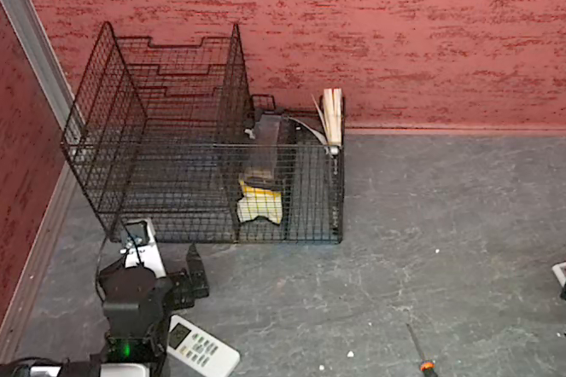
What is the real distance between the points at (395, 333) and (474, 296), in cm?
14.8
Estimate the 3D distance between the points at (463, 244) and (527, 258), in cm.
11.1
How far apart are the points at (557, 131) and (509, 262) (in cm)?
37.2
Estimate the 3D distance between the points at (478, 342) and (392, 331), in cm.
13.4
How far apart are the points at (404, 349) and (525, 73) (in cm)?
56.7
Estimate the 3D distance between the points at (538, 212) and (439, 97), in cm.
29.1
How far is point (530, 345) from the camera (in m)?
0.955
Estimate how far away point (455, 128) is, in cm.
127.6
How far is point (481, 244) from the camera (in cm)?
107.4
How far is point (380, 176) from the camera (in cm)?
117.9
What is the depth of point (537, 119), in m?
1.254
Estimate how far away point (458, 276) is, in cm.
102.9
